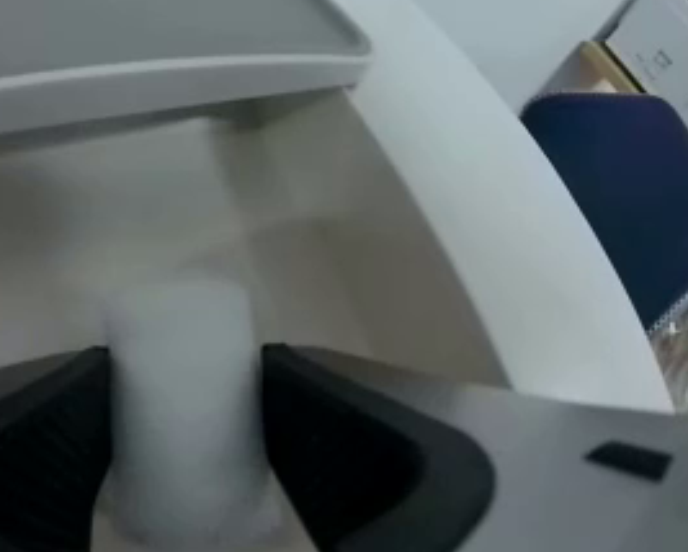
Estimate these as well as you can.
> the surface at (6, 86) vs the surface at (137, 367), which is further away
The surface at (137, 367)
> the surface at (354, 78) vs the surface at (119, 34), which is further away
The surface at (354, 78)
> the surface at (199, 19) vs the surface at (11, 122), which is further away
The surface at (199, 19)
